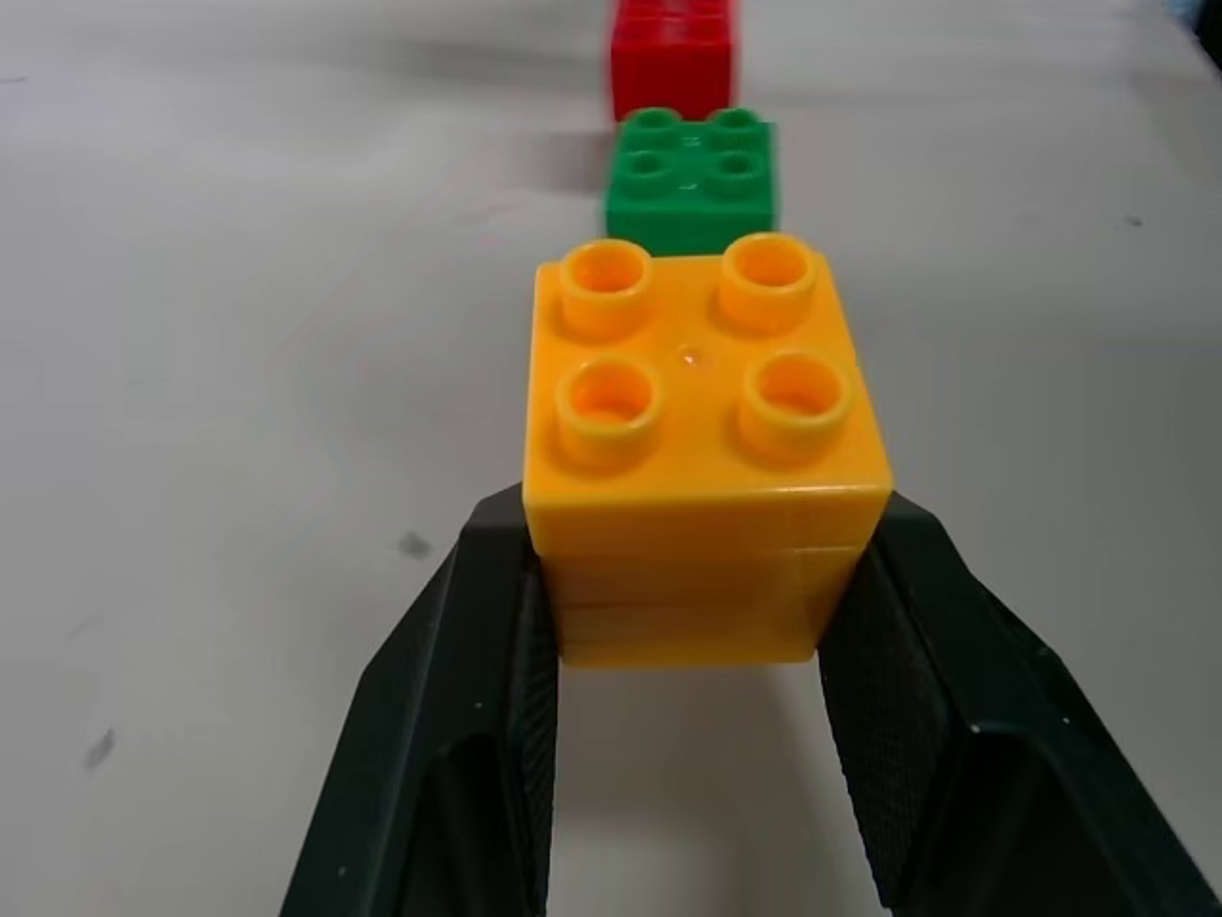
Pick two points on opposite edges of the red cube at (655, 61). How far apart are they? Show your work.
Actual size ≈ 2.9 cm
Endpoints: (610, 61), (734, 61)
Size in pixels = 734 - 610 = 124 px
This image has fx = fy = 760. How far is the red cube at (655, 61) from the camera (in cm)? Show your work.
Depth = focal length × actual size / size in pixels = 760 × 2.9 / 124 = 17.8 cm
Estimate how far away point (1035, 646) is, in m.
0.063
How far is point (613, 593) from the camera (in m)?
0.077
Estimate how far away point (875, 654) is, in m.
0.071
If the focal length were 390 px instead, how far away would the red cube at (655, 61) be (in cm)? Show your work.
Depth = focal length × actual size / size in pixels = 390 × 2.9 / 124 = 9.1 cm
